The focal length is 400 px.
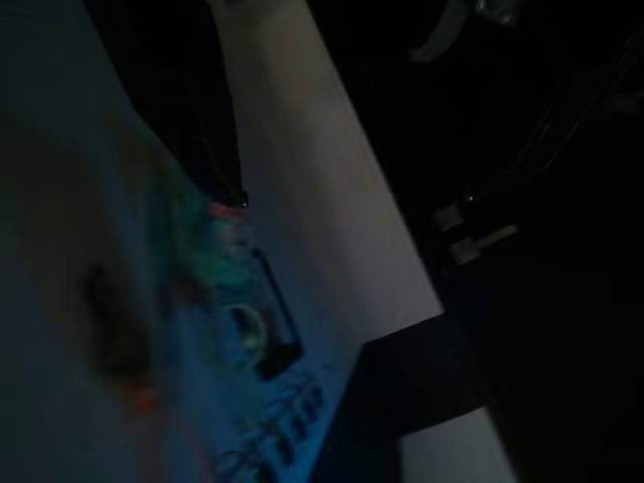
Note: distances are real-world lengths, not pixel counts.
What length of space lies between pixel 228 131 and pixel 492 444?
0.919 meters

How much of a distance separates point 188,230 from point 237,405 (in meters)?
0.105

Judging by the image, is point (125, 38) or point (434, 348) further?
point (434, 348)

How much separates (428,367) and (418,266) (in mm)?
221

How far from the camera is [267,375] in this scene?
0.943ft

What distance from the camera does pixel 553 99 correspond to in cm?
7.3

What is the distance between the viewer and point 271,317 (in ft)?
1.111

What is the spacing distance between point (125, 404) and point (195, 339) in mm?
64

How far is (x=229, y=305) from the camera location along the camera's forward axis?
264 millimetres

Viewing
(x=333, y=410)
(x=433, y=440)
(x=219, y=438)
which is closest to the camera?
(x=219, y=438)

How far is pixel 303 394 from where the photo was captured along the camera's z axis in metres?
0.348

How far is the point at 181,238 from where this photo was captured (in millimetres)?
228

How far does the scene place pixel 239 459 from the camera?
21.2cm

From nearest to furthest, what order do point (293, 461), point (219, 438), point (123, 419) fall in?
point (123, 419), point (219, 438), point (293, 461)

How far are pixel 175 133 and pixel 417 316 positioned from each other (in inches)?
33.69

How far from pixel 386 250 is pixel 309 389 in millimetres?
582

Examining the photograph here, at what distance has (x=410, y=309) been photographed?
888mm

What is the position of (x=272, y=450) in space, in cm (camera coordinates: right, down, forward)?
(-3.2, 12.7, 25.1)

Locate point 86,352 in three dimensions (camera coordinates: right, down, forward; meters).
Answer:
(-0.083, 0.037, 0.140)

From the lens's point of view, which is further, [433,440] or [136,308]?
[433,440]

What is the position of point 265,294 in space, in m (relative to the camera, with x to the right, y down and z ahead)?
(-0.049, 0.039, 0.343)

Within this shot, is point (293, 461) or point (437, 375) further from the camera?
point (437, 375)

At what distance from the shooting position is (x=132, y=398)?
153 mm
